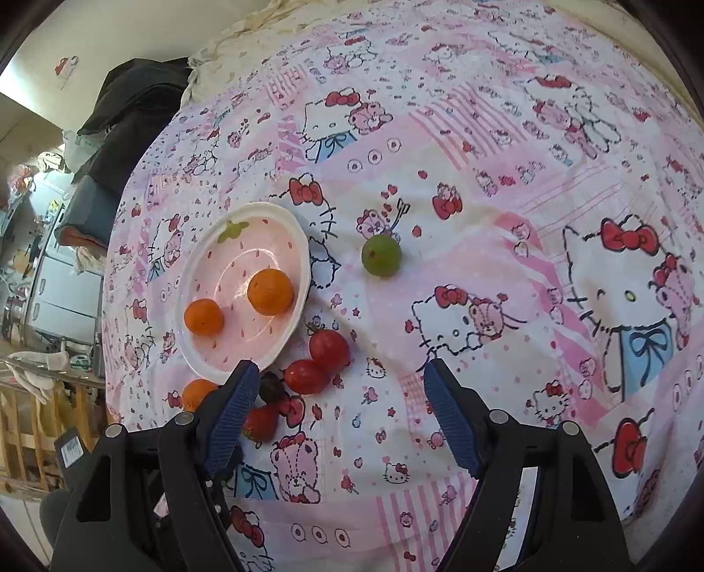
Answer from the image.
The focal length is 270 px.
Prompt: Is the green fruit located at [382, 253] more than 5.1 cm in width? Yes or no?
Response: no

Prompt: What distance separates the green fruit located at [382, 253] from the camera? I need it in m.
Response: 0.202 m

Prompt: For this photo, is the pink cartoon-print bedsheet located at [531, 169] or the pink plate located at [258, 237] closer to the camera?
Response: the pink cartoon-print bedsheet

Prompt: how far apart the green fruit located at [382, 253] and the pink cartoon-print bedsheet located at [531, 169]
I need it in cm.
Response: 14.6 cm

